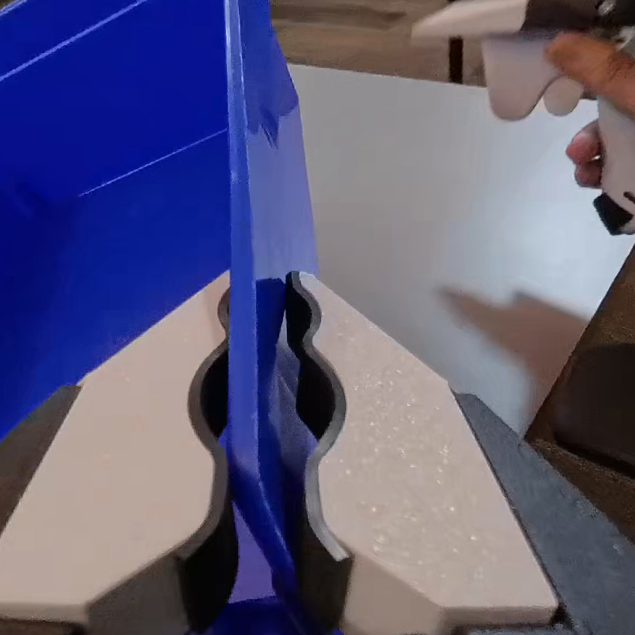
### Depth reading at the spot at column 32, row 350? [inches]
It's 10.8 in away.

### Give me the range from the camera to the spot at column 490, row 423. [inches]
Around 3.6 in.

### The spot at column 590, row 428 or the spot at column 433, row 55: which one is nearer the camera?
the spot at column 590, row 428

